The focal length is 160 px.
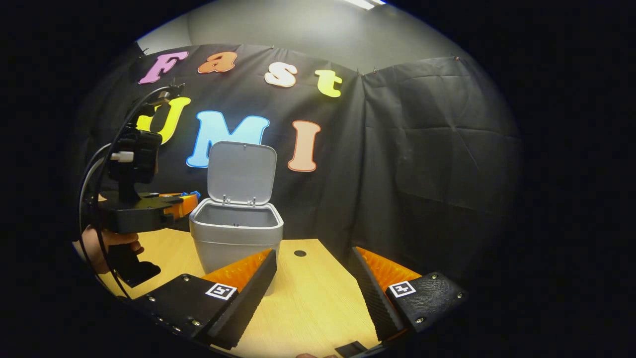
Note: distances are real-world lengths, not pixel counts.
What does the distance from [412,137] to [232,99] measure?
965 millimetres

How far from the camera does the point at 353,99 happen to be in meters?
0.920

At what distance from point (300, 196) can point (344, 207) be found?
294 mm

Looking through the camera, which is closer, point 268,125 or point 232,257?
point 232,257

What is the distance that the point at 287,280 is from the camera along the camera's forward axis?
432 millimetres

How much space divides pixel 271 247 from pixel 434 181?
2.524 ft

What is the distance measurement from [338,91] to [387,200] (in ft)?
2.745

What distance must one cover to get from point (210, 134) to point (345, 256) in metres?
1.155

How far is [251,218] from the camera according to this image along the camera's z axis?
1.468ft

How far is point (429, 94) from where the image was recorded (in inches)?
23.09

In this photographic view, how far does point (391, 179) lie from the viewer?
0.805m

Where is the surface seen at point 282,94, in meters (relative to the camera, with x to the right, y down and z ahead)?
(-0.171, -0.545, 0.718)

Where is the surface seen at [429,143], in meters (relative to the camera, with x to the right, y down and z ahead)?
(0.597, -0.231, 0.633)

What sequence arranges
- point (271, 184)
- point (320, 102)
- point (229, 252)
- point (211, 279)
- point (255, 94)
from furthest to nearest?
point (320, 102)
point (255, 94)
point (271, 184)
point (229, 252)
point (211, 279)

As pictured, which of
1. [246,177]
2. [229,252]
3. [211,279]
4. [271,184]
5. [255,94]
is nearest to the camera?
[211,279]

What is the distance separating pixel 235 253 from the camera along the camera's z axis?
0.840ft

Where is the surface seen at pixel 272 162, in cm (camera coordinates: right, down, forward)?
(-12.3, -6.9, 45.2)

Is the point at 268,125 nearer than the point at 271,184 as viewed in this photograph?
No

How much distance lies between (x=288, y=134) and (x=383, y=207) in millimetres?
682

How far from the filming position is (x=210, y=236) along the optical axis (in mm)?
232

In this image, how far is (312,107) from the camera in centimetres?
80.9

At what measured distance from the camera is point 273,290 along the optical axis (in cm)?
36.7

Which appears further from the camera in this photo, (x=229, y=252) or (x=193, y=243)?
(x=193, y=243)
